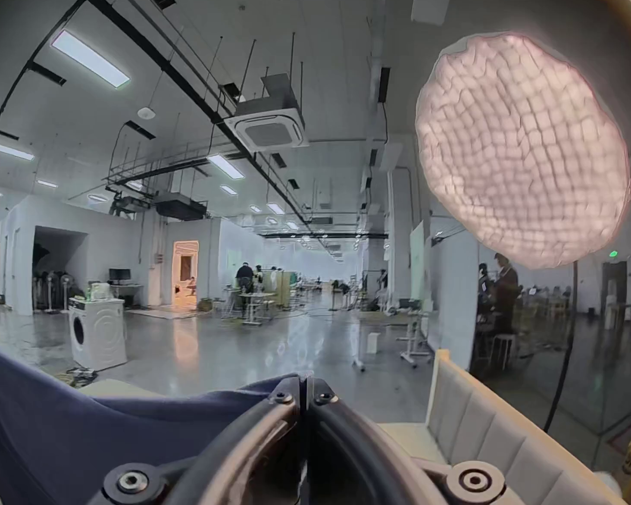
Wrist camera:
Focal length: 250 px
farther from camera: pixel [335, 227] than pixel [334, 67]?
Yes.
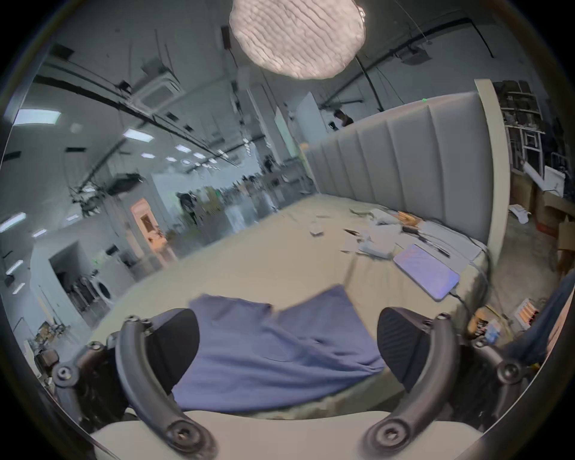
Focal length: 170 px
farther from camera: pixel [402, 112] than pixel [170, 231]?
No.
